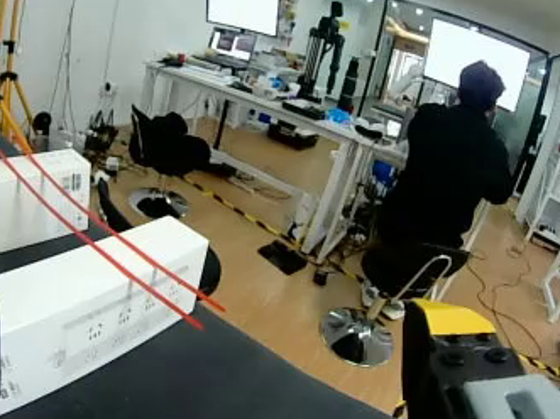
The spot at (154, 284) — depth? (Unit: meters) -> It's about 0.313 m away.
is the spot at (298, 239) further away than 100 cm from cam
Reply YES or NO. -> YES.
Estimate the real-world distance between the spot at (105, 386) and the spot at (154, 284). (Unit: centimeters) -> Straight line: 11.7 cm.
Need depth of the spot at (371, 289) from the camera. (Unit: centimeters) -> Around 180.7 cm.
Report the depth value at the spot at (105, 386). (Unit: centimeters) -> Depth: 28.4 cm.
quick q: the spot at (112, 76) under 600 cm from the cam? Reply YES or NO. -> YES.
